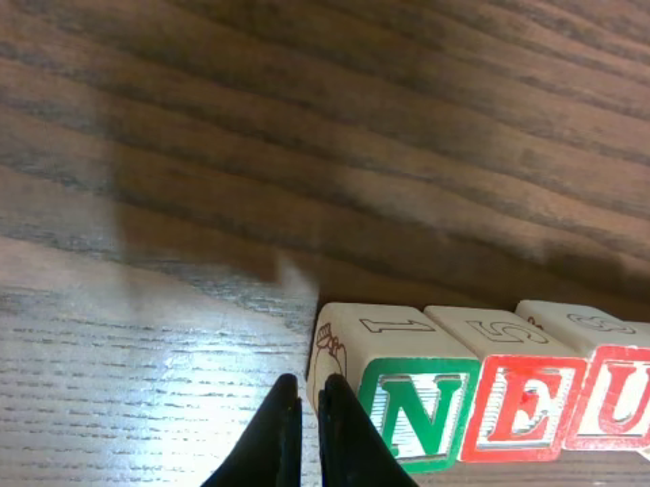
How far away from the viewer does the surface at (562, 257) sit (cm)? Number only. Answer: 13.6
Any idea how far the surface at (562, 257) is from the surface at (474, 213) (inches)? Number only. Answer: 1.4
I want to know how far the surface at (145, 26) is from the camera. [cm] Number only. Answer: 9.4
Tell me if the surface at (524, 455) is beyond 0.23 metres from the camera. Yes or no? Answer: no
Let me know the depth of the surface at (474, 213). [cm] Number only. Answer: 12.5
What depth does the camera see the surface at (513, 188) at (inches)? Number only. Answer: 5.0
